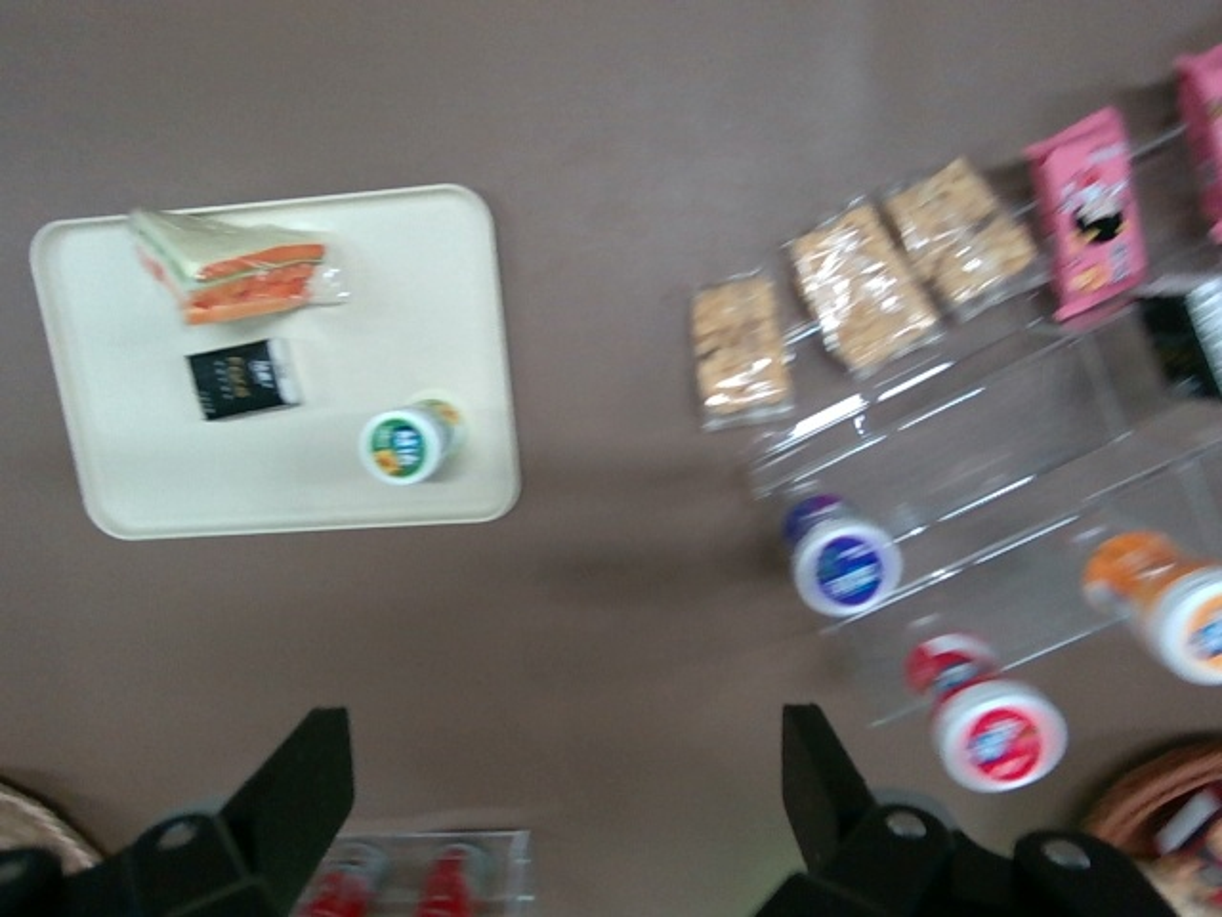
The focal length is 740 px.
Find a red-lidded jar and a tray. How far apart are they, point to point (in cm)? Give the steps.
Red-lidded jar: pixel (999, 730), depth ≈ 37.4 cm
Tray: pixel (115, 440), depth ≈ 62.3 cm
Gap in the image plane ≈ 64.5 cm
Depth gap = 62.3 - 37.4 = 24.9 cm
Distance = √(gap in the image plane² + depth gap²) = √(64.5² + 24.9²) = 69.1 cm
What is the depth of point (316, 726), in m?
0.129
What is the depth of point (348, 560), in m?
0.633
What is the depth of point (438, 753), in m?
0.665
